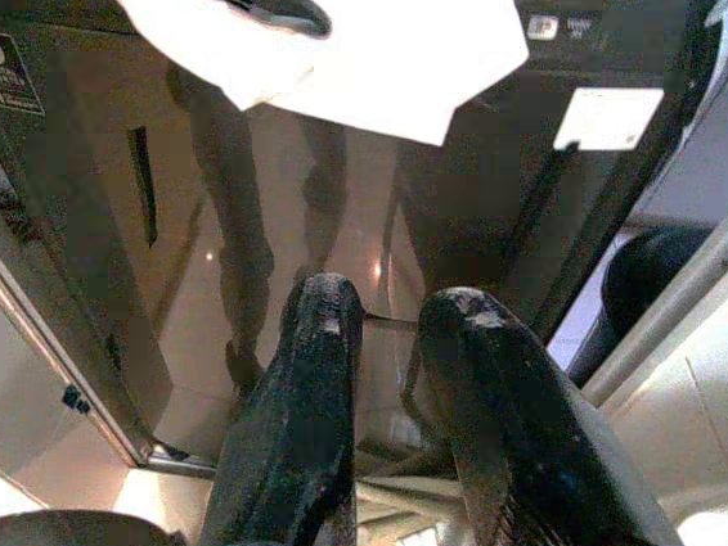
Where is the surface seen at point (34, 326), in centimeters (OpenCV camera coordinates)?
(-37.1, 6.1, 56.9)

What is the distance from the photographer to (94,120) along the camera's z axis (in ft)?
1.316

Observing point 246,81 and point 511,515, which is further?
point 246,81

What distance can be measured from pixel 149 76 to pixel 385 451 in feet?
2.122

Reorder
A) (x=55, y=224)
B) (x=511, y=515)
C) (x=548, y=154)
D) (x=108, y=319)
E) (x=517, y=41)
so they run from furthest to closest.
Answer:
(x=108, y=319)
(x=55, y=224)
(x=548, y=154)
(x=517, y=41)
(x=511, y=515)

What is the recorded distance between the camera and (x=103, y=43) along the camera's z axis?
349 millimetres

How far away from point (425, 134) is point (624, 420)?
0.385m

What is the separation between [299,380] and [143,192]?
1.423 ft

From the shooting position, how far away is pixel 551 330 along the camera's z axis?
1.802ft

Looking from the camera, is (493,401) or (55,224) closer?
(493,401)

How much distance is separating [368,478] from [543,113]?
66.5 centimetres

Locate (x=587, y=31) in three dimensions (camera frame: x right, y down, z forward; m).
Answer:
(0.138, -0.150, 0.322)

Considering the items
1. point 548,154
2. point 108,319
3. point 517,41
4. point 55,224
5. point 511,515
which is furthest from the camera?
point 108,319

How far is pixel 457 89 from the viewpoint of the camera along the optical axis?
0.319 m

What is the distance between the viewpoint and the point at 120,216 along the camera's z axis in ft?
1.553

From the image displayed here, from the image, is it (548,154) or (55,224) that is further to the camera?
(55,224)

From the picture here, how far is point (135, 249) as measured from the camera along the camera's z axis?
1.648 feet

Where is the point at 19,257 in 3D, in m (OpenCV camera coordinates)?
(-0.355, -0.016, 0.521)

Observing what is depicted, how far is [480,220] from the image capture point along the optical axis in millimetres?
435

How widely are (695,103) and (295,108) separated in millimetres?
274

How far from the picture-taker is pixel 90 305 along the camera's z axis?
1.885 feet

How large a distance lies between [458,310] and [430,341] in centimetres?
1.1

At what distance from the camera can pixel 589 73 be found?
0.339 metres
